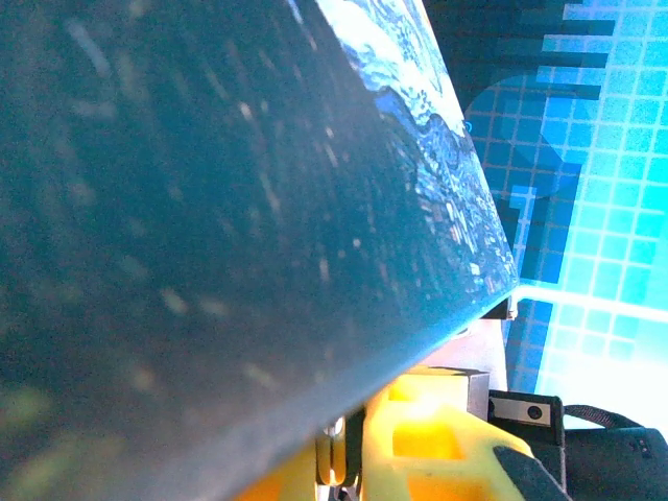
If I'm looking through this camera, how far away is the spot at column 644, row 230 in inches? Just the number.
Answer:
21.7
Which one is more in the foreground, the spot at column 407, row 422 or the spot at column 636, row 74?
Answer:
spot at column 407, row 422
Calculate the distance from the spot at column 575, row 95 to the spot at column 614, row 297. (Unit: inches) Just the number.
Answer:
11.4
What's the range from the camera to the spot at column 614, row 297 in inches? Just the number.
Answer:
22.3
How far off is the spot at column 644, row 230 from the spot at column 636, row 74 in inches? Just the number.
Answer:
8.3
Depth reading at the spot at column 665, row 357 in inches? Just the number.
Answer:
21.7
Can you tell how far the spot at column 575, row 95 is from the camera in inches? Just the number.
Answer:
22.3
